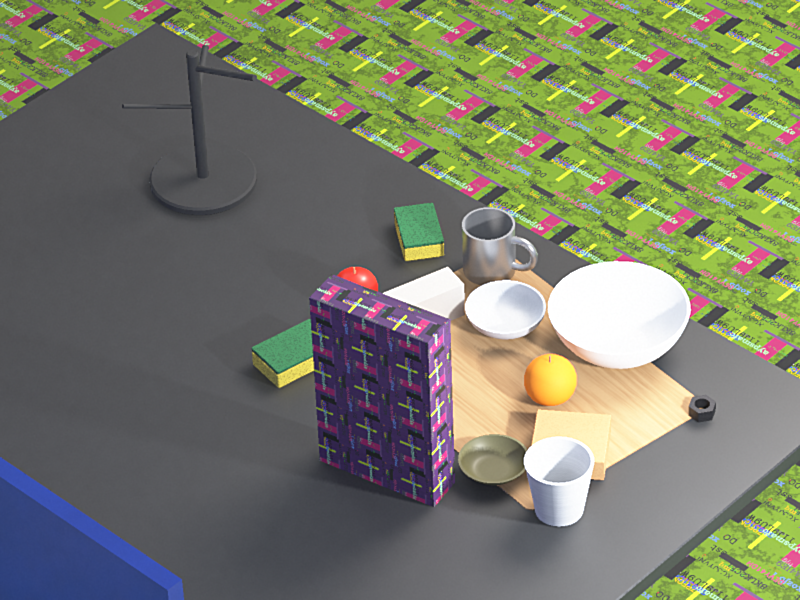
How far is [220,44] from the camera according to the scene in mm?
6638

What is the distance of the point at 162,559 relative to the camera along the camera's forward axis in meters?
4.287

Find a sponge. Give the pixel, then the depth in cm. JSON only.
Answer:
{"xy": [419, 231], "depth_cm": 471.3}

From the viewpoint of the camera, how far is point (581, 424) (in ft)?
14.436

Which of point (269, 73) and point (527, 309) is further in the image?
point (269, 73)

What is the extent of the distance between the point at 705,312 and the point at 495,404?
157.5cm

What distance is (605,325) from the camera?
15.046ft

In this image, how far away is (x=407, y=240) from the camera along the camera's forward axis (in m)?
4.699

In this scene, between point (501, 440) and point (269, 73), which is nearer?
point (501, 440)

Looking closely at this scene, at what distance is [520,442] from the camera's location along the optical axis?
4392 mm

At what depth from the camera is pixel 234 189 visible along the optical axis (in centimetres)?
481.8

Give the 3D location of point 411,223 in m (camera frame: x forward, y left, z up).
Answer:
(4.726, -0.016, 0.106)

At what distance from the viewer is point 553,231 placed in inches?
243.22

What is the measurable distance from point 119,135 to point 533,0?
1.926 m

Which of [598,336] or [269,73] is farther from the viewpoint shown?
[269,73]

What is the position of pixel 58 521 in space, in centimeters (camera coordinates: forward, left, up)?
(352.6, 35.2, -22.8)

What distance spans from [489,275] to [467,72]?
193.9cm

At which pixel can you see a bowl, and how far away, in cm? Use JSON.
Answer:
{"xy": [493, 459], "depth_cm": 439.6}

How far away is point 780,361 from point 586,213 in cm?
52.1
